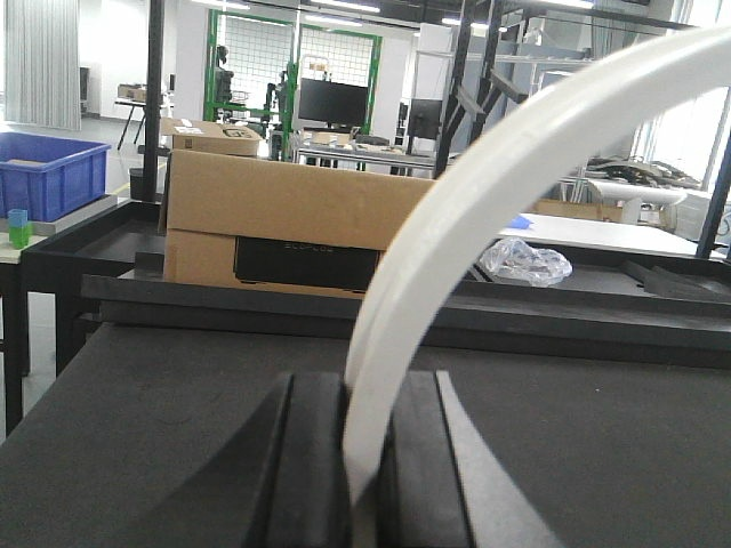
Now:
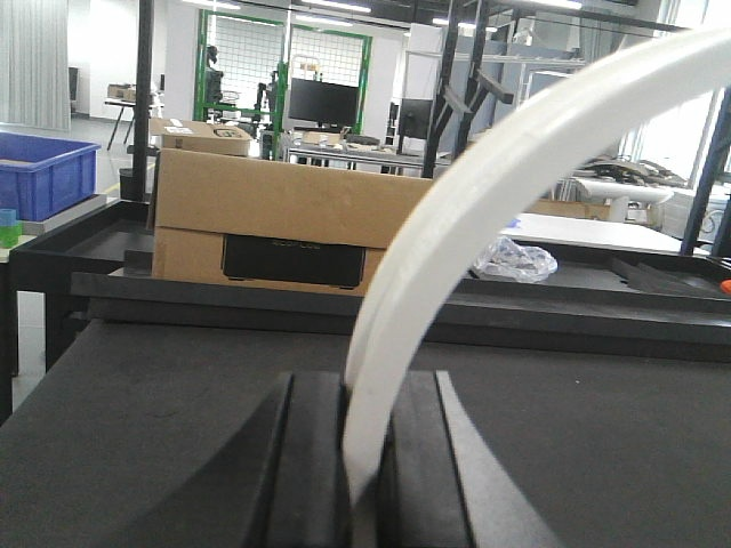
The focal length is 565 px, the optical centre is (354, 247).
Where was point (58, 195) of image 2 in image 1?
[69, 196]
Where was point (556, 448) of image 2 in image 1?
[576, 458]
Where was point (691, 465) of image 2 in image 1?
[714, 477]
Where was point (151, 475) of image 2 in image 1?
[161, 484]
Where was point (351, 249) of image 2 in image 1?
[364, 252]
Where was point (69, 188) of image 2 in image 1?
[79, 189]
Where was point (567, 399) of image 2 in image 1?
[585, 407]
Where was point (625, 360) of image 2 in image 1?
[643, 366]
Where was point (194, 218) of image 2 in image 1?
[205, 220]
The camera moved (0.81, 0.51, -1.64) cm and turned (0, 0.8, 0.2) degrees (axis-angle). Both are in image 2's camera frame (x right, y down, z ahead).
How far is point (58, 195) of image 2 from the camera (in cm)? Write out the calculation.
In image 1: (69, 196)
Lens distortion: small
With the camera's turn undone = (69, 196) rotated by (0, -0.8, -0.2) degrees = (59, 197)
Parallax in y = 197 − 195 = 2 px, too small to triangulate
Depth ≈ 158.7 cm
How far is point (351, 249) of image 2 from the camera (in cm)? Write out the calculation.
In image 1: (364, 252)
Lens distortion: small
With the camera's turn undone = (364, 252) rotated by (0, -0.8, -0.2) degrees = (356, 252)
Parallax in x = 356 − 351 = 5 px, too small to triangulate
Depth ≈ 99.0 cm
